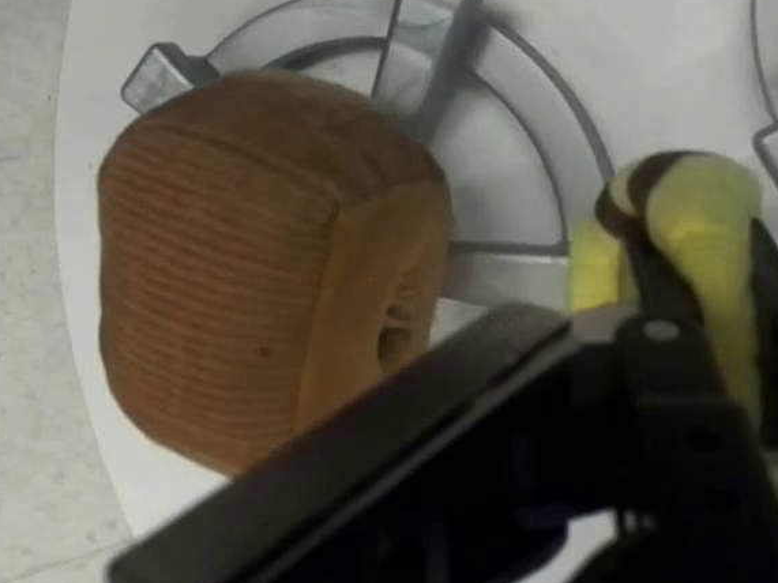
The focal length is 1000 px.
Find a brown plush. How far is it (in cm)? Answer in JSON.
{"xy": [270, 269], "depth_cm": 17.6}
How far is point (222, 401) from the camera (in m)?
0.181
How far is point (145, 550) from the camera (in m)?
0.089
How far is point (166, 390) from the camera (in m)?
0.185
